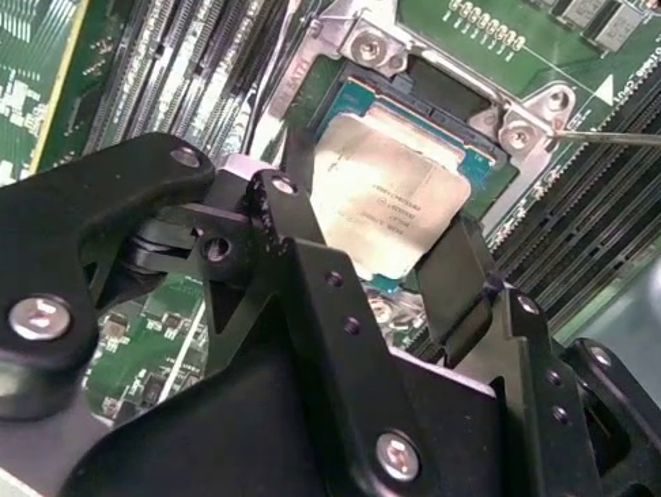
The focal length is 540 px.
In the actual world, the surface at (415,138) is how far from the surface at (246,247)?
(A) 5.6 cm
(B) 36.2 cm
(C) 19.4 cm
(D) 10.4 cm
(A) 5.6 cm
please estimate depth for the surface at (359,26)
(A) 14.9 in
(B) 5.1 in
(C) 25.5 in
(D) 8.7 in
(B) 5.1 in
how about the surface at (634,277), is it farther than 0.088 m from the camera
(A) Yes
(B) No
(A) Yes
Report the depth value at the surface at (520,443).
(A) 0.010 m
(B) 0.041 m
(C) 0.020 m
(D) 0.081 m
(D) 0.081 m
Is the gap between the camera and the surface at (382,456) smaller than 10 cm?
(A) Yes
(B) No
(A) Yes
